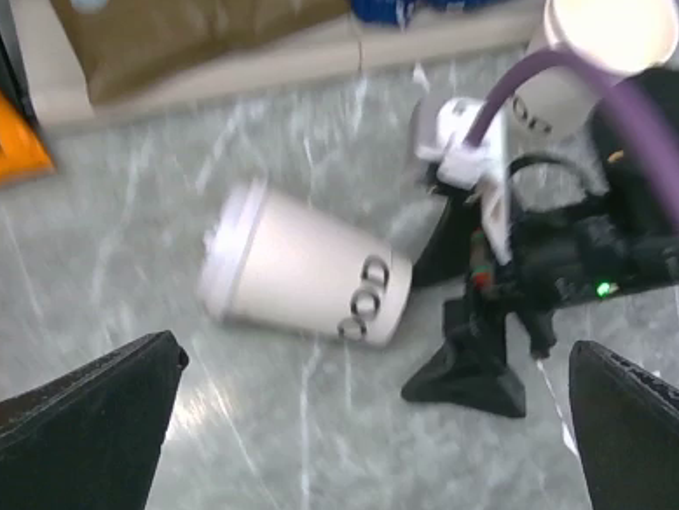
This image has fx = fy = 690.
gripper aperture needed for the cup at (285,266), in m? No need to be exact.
Roughly 0.07 meters.

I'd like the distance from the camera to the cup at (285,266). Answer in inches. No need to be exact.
Roughly 16 inches.

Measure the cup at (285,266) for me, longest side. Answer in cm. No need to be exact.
Roughly 13 centimeters.

